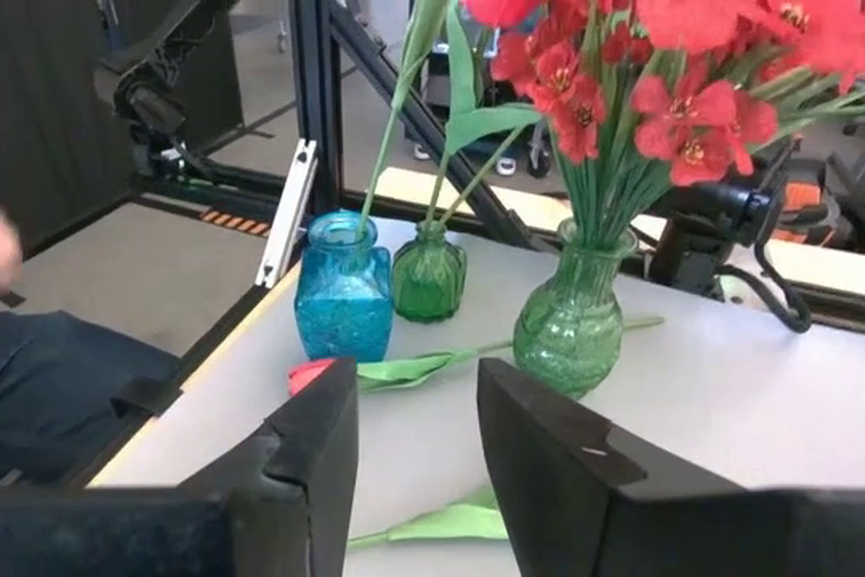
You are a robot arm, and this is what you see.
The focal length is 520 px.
Query: To swap the blue vase at (343, 295) and the large green vase at (572, 327), which way should someone at the camera slide the large green vase at (572, 327), right or left?
Result: Left
Query: A tight bounding box around the small green vase at (428, 276) must grow to also include the large green vase at (572, 327). Which side edge has to be pushed outward, the right or left one?
Result: Right
